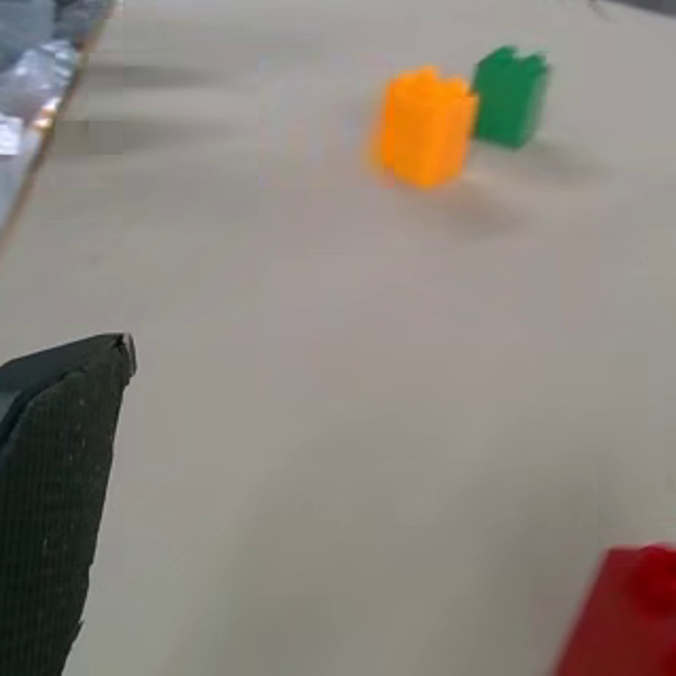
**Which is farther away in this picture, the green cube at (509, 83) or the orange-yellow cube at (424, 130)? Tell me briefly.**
It would be the green cube.

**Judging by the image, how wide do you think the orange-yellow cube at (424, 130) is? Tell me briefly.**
1.6 inches wide.

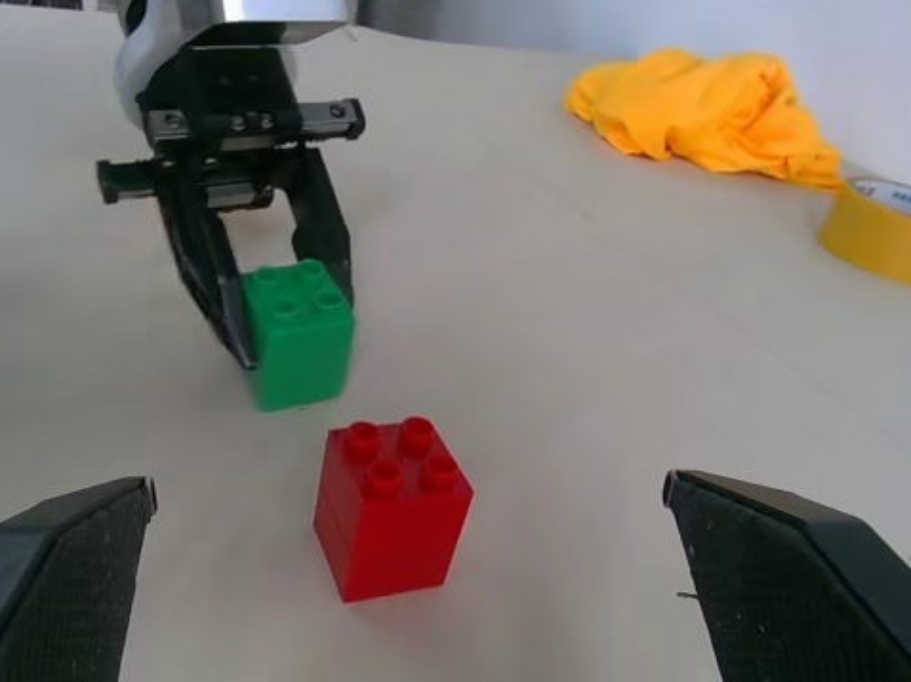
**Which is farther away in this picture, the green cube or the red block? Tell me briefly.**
It would be the green cube.

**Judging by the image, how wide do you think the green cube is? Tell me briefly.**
1.3 inches wide.

